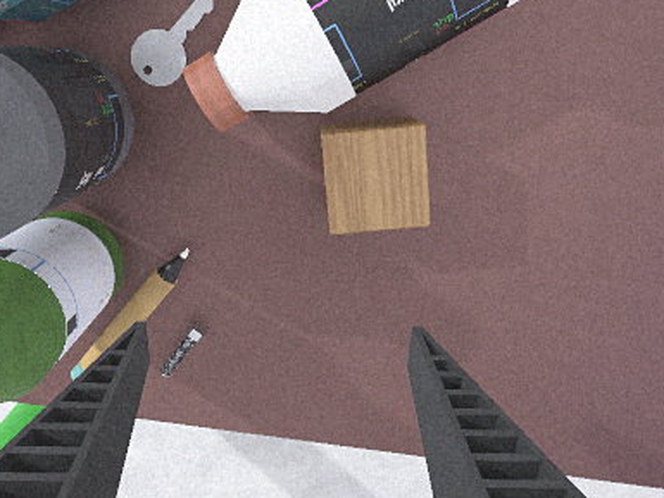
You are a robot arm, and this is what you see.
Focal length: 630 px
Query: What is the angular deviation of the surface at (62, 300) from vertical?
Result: 0°
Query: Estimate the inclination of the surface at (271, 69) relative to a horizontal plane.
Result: 33°
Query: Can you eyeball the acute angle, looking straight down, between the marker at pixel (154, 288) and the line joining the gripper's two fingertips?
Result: 52°
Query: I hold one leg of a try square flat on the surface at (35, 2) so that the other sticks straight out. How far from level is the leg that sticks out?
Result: 1°
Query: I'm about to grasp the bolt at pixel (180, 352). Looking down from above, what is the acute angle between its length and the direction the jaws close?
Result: 55°
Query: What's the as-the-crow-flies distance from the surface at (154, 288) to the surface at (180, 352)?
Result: 3.7 centimetres
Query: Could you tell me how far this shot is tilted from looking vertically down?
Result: 17°
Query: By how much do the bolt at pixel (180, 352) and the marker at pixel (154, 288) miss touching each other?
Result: 1.8 centimetres
